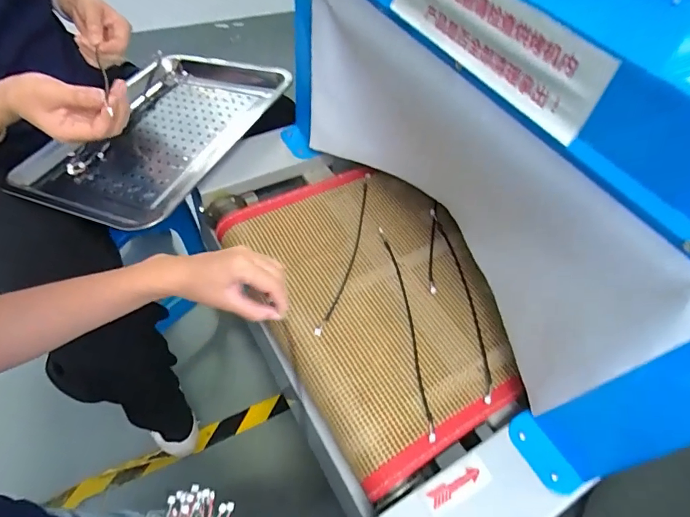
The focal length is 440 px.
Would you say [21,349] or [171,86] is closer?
[21,349]

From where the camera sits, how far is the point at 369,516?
1.451ft

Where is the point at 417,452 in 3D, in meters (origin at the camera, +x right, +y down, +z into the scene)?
(0.073, 0.193, 0.435)

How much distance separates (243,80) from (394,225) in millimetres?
383

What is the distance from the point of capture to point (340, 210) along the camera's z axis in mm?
624

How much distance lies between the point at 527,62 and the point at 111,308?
0.406 m

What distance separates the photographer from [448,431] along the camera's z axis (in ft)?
1.481

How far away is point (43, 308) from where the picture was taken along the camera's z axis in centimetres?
38.9

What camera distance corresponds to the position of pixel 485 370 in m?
0.504

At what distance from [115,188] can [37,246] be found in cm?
15.5

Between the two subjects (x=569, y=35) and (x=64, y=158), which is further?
(x=64, y=158)

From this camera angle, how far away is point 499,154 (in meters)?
0.394

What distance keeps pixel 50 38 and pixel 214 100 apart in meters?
0.265

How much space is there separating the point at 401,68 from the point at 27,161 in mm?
540

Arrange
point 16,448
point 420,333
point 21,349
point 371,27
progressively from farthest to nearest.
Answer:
1. point 16,448
2. point 420,333
3. point 371,27
4. point 21,349

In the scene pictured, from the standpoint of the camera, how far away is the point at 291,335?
0.512 metres

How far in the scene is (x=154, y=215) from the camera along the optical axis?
1.834 feet

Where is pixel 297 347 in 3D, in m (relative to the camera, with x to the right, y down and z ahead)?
(-0.055, 0.102, 0.507)

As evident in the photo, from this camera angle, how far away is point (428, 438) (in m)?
0.444

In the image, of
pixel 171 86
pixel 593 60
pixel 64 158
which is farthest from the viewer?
pixel 171 86

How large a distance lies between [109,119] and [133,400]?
414mm

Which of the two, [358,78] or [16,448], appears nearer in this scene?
[358,78]

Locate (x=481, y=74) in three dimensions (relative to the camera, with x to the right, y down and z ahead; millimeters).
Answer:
(107, -144, 345)
